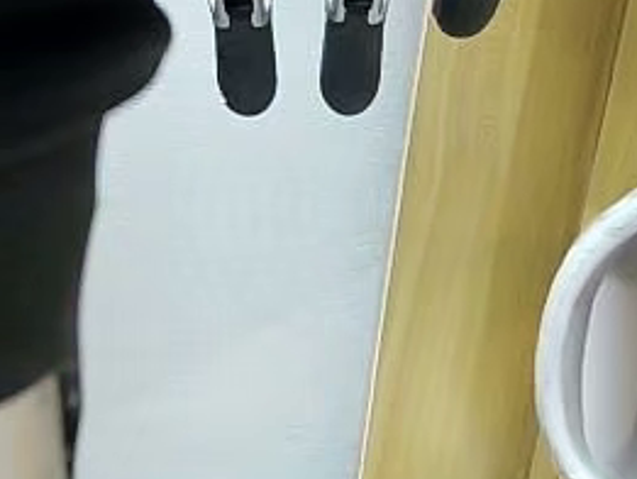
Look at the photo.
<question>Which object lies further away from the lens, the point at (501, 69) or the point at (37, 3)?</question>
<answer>point at (501, 69)</answer>
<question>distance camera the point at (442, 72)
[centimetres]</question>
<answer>26.6</answer>
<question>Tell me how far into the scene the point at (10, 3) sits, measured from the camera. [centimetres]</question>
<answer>4.5</answer>
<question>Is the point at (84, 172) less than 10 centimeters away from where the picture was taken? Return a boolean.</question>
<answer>True</answer>
